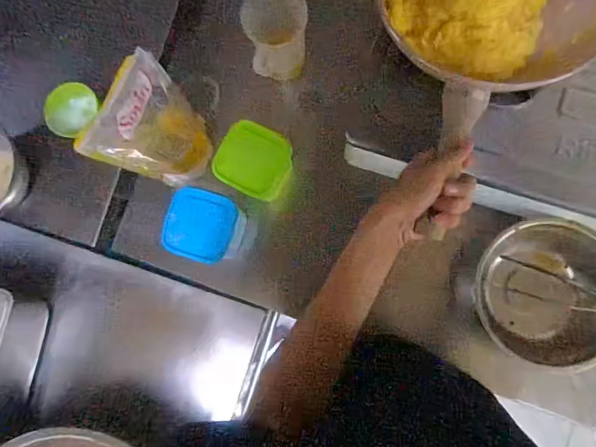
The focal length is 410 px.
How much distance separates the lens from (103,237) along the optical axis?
2.349 feet

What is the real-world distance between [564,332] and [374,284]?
0.367 meters

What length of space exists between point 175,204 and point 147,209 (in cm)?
16.0

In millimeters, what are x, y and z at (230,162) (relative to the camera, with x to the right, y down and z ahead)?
(-99, -91, 608)

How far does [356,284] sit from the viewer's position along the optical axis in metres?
0.474

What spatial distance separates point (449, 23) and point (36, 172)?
2.234ft

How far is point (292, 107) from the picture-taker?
731 millimetres

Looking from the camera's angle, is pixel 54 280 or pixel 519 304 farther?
pixel 54 280

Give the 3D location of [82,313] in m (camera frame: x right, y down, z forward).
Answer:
(-0.405, 0.168, 0.783)

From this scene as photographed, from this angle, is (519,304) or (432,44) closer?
(432,44)

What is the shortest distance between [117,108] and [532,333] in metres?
0.662

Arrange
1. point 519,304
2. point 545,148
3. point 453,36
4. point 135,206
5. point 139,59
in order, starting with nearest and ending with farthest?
point 139,59 < point 453,36 < point 545,148 < point 519,304 < point 135,206

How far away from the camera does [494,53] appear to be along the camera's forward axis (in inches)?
20.13

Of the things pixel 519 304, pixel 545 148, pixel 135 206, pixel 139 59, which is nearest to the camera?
pixel 139 59

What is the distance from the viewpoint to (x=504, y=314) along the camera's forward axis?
0.639 metres

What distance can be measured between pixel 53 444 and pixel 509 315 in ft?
2.487

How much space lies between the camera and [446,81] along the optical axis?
0.484m

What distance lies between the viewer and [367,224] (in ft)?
1.557

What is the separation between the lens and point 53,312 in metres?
0.725

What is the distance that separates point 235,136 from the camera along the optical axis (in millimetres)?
602

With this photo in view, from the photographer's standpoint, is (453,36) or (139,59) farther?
(453,36)

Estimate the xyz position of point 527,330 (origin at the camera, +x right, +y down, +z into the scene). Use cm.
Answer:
(35.6, 16.6, 63.3)

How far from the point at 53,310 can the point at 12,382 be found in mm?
123
